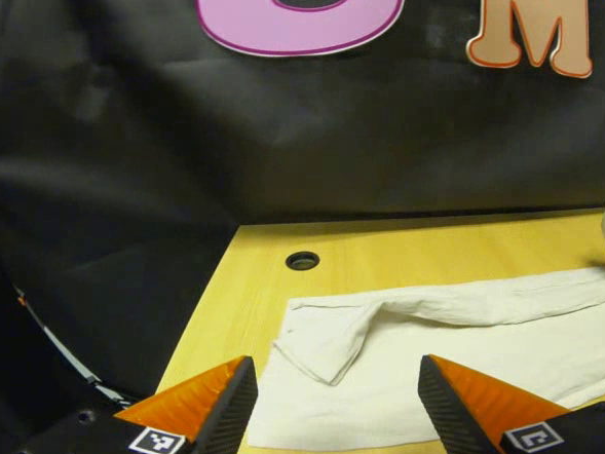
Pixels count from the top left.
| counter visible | yes |
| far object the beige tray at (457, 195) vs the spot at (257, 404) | beige tray not found |
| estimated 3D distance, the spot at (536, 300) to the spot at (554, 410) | 34.1 centimeters |
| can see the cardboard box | no |
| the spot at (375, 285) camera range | 43.8 centimeters |
